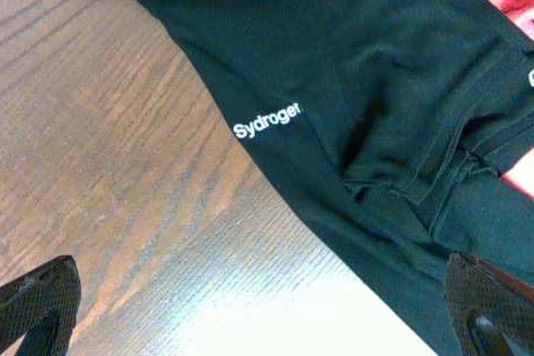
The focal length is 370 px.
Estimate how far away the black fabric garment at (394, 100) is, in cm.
29.1
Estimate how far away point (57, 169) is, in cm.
30.7
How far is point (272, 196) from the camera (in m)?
0.311
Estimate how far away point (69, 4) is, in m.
0.307
